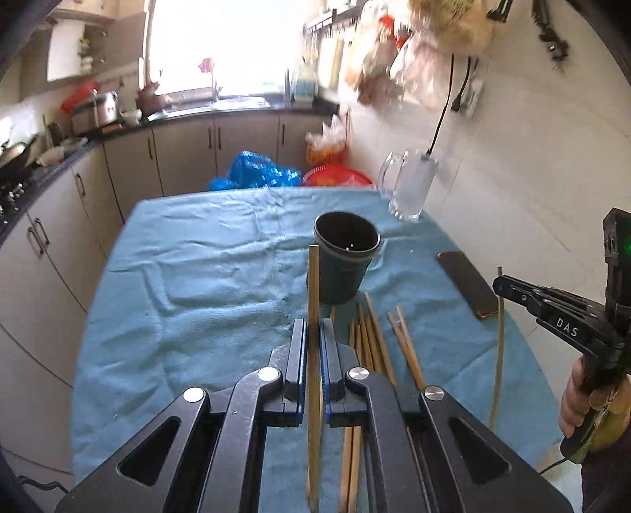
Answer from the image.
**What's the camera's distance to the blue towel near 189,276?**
Approx. 0.328 meters.

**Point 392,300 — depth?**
Approx. 0.350 meters.

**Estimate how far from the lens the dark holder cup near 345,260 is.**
Approx. 0.270 meters.

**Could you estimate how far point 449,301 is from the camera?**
Approx. 0.361 meters.

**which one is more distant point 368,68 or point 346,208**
Point 368,68.

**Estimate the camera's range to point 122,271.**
Approx. 0.308 meters.

